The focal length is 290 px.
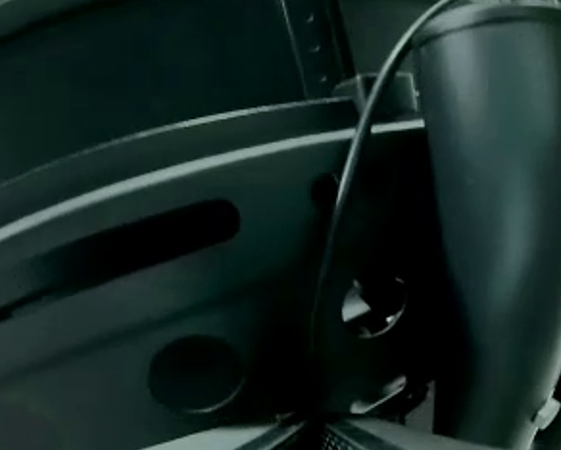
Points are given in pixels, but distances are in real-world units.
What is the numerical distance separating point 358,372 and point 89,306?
0.087 metres

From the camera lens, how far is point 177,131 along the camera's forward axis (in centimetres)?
7.7

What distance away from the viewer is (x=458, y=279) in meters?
0.091

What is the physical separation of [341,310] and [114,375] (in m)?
0.077

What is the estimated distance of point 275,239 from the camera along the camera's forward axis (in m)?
0.078

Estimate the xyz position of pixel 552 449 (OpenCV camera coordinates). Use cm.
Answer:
(32.8, 25.8, 19.6)

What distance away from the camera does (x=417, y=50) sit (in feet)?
0.292

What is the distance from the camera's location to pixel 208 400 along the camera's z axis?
0.079m

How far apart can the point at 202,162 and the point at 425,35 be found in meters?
0.081

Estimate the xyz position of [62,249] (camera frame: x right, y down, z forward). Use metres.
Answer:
(-0.053, 0.004, 0.063)

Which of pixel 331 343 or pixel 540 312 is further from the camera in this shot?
pixel 331 343

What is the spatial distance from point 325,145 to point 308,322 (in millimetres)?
62

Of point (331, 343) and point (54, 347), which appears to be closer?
point (54, 347)

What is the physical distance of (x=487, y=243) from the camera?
0.216 ft

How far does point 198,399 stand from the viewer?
7.9cm

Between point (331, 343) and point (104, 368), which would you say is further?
point (331, 343)

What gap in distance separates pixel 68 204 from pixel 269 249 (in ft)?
0.168

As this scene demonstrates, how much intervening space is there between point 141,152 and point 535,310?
4.56 inches

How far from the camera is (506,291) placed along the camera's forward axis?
0.065 metres

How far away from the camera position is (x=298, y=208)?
7.9 cm

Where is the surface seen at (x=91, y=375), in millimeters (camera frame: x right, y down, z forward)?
(-53, 39, 66)
